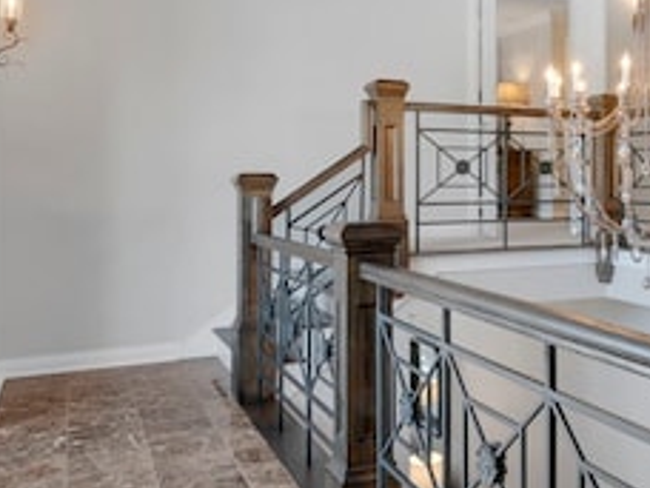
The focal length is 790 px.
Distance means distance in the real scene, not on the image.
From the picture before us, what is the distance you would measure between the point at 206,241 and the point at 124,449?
76.6 inches

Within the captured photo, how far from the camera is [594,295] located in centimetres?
475

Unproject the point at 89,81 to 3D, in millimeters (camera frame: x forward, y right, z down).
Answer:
(5195, -1326, -1000)

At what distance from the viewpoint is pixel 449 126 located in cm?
584

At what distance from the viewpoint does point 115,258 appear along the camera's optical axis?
530cm

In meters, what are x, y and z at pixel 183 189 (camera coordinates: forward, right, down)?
(5.39, -0.82, -0.37)

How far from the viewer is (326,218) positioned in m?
5.59

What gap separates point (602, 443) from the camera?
537 cm

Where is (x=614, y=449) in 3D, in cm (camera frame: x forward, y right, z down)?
(525, 198, 141)

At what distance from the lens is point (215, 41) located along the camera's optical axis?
17.7 ft

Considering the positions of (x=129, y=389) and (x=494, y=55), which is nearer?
(x=129, y=389)

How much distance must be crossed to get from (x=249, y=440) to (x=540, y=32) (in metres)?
4.99

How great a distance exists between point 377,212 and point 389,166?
0.26m

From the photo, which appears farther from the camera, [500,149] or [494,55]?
[494,55]

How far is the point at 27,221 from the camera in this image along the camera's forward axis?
517 centimetres

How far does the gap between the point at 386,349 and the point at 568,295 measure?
2726 millimetres

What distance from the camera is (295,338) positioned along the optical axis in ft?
11.7

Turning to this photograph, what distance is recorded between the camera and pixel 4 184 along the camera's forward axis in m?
5.12

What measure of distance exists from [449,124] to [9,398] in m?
3.17

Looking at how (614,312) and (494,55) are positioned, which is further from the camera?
(494,55)

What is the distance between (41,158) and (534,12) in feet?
14.0
